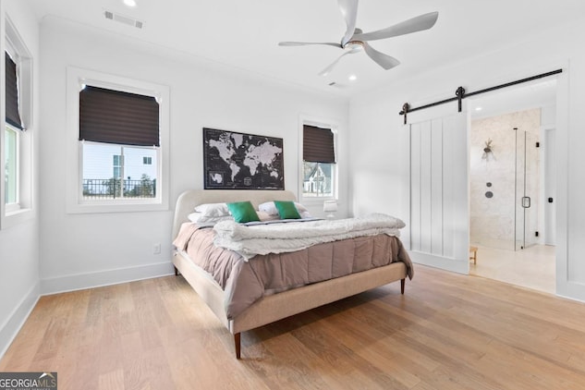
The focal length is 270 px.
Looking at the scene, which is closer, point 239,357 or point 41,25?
point 239,357

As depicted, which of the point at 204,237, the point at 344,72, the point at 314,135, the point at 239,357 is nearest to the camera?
the point at 239,357

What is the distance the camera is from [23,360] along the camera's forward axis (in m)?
1.76

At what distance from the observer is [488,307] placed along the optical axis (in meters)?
2.59

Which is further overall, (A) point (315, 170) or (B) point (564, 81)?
(A) point (315, 170)

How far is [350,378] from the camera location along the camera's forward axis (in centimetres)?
161

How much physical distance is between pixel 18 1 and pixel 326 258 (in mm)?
3359

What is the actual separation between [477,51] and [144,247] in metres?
4.90

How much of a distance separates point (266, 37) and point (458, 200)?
10.7 ft

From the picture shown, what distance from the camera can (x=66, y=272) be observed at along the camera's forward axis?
2949mm

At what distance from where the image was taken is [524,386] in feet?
5.04

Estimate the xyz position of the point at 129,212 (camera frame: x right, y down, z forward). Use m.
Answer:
(-2.01, 0.21, 3.30)

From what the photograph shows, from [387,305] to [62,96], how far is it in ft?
13.4

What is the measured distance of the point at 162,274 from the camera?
349 centimetres

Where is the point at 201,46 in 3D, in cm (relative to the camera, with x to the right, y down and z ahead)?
(-112, -184, 330)

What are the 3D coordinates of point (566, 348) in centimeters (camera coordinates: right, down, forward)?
(197, 111, 191)

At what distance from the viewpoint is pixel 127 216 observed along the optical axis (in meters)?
3.29

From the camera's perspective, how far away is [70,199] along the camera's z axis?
117 inches

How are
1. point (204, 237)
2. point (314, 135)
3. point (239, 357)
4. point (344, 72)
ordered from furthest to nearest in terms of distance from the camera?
point (314, 135) → point (344, 72) → point (204, 237) → point (239, 357)

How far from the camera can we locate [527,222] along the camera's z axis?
5.29 meters

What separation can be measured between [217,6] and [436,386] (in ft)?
11.4

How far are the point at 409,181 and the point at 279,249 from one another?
10.1 ft

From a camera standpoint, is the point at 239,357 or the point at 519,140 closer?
the point at 239,357
